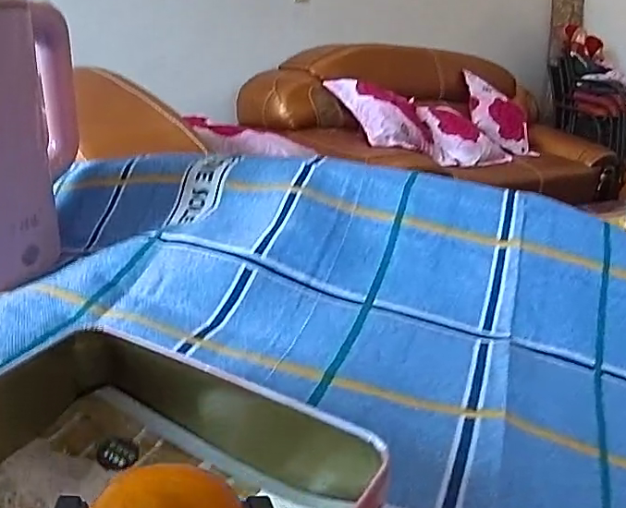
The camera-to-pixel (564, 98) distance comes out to 357.9cm.
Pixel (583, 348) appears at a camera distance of 32.7cm.
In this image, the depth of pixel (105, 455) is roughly 21.7cm.
